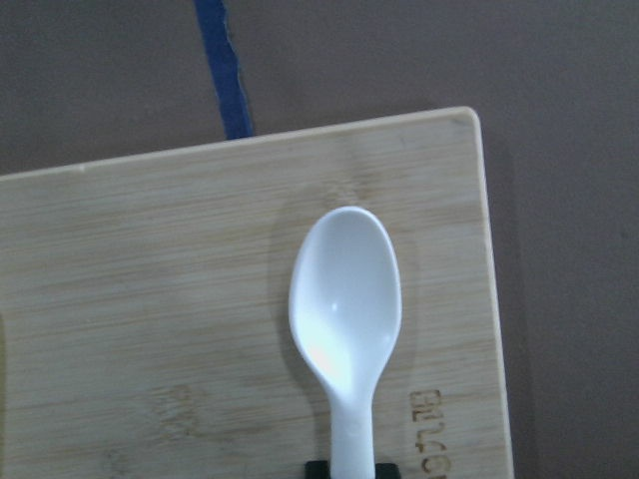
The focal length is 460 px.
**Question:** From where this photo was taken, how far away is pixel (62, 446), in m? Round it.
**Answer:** Around 0.19 m

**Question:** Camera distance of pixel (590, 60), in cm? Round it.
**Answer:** Around 20 cm

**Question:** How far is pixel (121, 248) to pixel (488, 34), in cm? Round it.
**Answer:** Around 18 cm

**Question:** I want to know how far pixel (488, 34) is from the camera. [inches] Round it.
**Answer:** Around 8 in

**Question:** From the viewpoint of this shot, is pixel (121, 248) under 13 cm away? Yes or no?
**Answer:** No

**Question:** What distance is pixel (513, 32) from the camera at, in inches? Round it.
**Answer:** Around 8 in

